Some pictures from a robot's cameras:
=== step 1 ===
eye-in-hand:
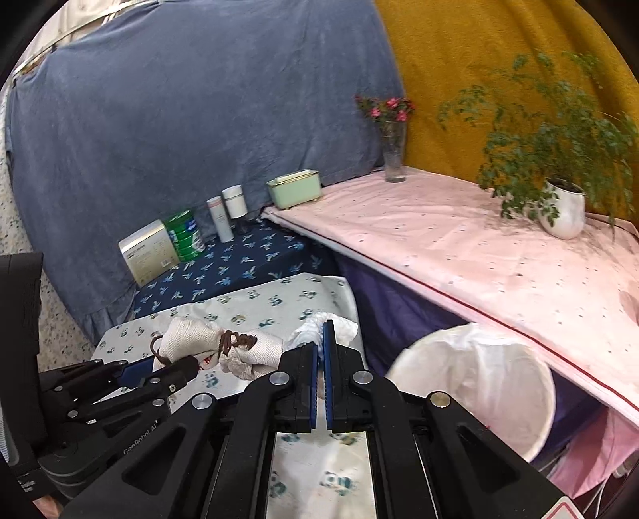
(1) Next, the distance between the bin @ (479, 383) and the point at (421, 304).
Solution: 342 millimeters
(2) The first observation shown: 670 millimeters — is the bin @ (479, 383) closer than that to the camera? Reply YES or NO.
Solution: YES
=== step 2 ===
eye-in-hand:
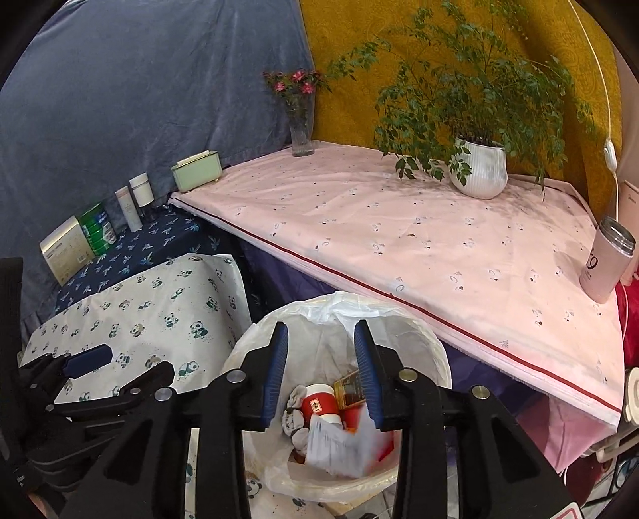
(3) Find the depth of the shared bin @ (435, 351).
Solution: 240 millimeters
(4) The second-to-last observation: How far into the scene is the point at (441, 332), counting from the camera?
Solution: 331 millimeters
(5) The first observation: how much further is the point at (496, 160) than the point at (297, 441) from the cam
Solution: 231 millimeters
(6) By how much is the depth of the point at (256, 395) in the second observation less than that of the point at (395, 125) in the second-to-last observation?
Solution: 839 millimeters
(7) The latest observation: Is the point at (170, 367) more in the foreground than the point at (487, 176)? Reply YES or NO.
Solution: YES
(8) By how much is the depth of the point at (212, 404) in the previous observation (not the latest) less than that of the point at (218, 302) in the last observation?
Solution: 365 millimeters
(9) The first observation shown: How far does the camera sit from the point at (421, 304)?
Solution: 656 millimeters
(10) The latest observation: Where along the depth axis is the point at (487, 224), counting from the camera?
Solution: 399 millimeters
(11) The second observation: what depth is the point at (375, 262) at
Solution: 330 millimeters
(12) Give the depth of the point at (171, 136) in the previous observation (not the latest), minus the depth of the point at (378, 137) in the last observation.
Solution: 127 millimeters
